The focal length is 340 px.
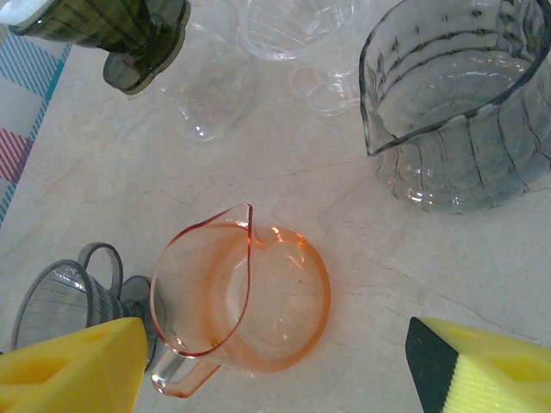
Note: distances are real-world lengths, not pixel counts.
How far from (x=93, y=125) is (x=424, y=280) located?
0.485 m

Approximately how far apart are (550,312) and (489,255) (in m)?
0.039

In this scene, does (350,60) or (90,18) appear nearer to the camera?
(90,18)

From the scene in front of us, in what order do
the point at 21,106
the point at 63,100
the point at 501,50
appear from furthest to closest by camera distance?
the point at 21,106 → the point at 63,100 → the point at 501,50

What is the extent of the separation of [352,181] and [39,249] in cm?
44.6

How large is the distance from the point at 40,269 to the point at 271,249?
1.180ft

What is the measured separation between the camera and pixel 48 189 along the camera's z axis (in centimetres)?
50.6

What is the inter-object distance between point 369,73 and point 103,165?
0.385m

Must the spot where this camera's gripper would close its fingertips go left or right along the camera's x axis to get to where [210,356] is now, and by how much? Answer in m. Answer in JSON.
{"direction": "left", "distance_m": 0.033}

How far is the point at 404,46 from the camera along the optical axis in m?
0.191

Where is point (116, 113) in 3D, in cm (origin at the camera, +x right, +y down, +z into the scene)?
(-21.5, -13.1, 46.7)

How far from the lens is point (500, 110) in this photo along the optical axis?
5.32 inches

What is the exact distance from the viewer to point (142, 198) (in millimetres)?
381

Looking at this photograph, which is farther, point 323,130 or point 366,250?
point 323,130

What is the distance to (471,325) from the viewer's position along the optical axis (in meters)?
0.191

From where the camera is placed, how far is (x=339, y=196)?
257 millimetres

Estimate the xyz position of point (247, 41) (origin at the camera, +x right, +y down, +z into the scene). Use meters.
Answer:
(-0.017, -0.117, 0.237)

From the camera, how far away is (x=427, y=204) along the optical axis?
0.669 ft

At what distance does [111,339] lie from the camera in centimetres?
7.6

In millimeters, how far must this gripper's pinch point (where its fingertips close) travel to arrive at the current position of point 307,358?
158

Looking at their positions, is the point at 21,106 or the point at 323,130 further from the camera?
the point at 21,106

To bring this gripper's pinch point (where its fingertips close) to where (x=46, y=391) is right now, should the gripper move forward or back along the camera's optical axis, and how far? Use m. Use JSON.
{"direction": "back", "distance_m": 0.035}

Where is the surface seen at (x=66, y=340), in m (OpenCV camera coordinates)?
(-0.046, 0.030, 0.076)

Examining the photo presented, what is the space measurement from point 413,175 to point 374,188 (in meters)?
0.056

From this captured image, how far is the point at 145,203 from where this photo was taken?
37.5 centimetres

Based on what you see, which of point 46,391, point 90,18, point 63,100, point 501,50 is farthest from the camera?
point 63,100

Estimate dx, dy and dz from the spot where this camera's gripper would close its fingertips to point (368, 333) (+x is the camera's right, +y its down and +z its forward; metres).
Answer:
(0.061, 0.046, 0.125)
